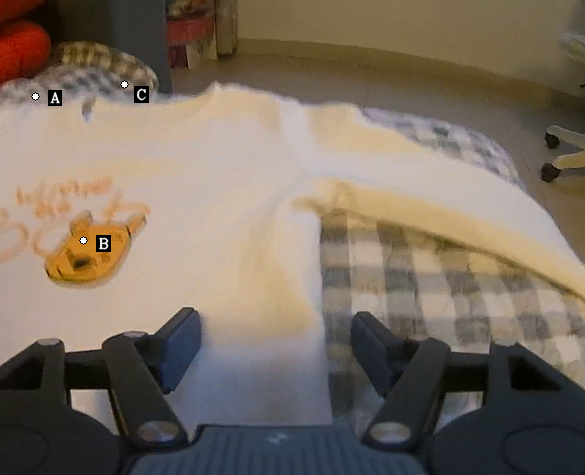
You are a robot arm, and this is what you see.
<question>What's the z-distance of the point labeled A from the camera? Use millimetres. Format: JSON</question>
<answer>{"estimate_mm": 450}</answer>
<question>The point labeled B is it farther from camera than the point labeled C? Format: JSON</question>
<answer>{"estimate": false}</answer>
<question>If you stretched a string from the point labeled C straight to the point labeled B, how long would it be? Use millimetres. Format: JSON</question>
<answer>{"estimate_mm": 500}</answer>
